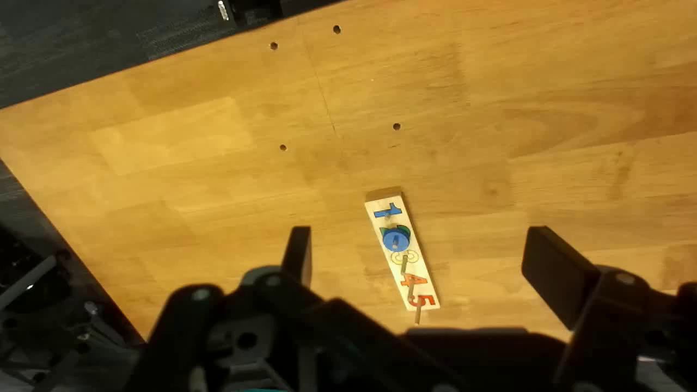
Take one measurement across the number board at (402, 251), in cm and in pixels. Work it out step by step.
Real size ~ 5.5 cm
Edges: (385, 258), (419, 246)
Apparent size = sqrt((419 - 385)**2 + (258 - 246)**2) = 36 px
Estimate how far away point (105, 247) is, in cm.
75.3
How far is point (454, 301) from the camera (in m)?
0.619
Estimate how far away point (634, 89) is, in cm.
40.8
